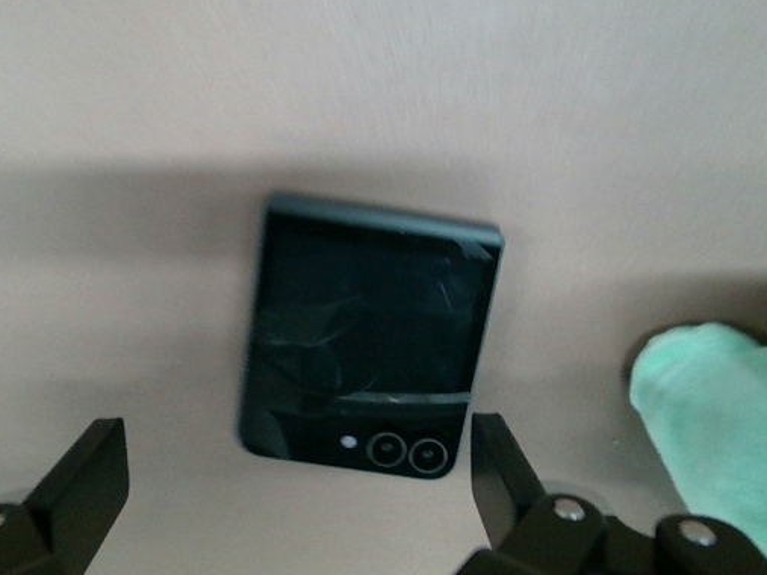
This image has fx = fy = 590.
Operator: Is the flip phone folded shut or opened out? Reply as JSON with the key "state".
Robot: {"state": "folded shut"}
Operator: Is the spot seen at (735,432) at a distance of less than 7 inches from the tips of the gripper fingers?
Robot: yes
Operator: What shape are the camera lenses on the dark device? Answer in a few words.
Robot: Round, like small circles
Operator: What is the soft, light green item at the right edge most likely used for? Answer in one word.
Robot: Cleaning
